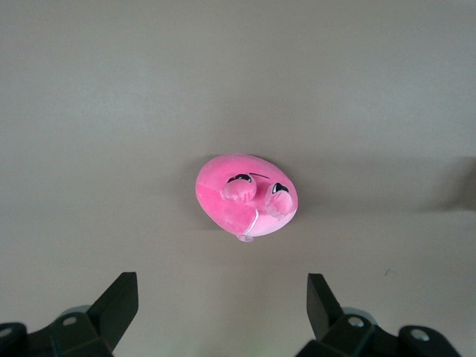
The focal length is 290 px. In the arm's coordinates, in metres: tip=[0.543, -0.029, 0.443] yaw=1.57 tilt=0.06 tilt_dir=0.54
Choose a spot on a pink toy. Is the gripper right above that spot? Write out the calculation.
Pink toy: at (245, 193)
Where the gripper would land: (228, 182)
Gap right in the image ~ 0.026 m
Gap up in the image ~ 0.008 m, ignoring height (the point only appears below the landing spot because of the viewpoint)
Image right, in the arm's axes = (cos(yaw), sin(yaw)) = (cos(1.57), sin(1.57)) = (0.001, 1.000)
Image up, in the arm's axes = (-sin(yaw), cos(yaw)) = (-1.000, 0.001)
Move = gap right * image right + gap up * image up = 0.026 * (0.001, 1.000) + 0.008 * (-1.000, 0.001) = (-0.008, 0.026) m
Goal = tip + move = (0.543, -0.029) + (-0.008, 0.026) = (0.535, -0.003) m
Length of the move = sqrt((-0.008)**2 + 0.026**2) = 0.027 m
Lined up (within 0.02 m)? 0.027 >= 0.02, so no
